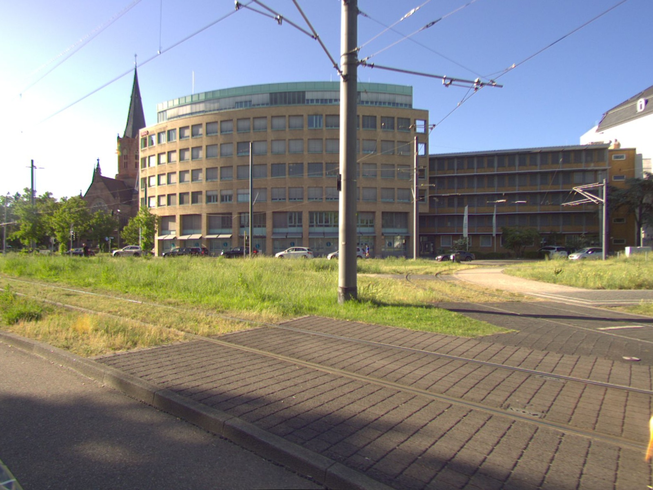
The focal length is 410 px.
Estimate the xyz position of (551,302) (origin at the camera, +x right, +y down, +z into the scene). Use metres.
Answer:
(5.50, 1.38, 10.45)

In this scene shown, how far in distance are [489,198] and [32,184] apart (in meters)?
63.7

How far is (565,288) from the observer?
13.5 meters

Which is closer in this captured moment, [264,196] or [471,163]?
[264,196]

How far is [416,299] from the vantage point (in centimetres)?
979

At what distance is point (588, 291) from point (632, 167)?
65.1 metres

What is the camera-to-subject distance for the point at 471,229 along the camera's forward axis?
222ft

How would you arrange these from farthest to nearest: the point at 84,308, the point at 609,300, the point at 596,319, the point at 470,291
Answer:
the point at 470,291 > the point at 609,300 > the point at 84,308 > the point at 596,319

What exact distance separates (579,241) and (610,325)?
60.6 metres

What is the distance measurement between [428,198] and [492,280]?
49.0 m

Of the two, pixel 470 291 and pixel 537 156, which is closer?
pixel 470 291

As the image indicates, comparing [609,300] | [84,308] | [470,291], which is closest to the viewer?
[84,308]

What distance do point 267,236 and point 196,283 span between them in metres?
48.5

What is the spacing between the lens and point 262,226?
6151cm

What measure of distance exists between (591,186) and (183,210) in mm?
62887

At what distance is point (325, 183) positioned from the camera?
199ft

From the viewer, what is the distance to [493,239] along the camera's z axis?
67.1 meters

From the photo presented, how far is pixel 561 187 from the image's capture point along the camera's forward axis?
2554 inches

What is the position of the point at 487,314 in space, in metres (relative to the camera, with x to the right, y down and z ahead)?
(3.21, 1.35, 8.46)

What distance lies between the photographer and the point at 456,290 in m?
13.6

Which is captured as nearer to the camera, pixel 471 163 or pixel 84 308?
pixel 84 308

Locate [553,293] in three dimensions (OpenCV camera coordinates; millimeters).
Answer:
(6388, 1344, 12046)

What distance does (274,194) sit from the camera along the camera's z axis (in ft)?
199
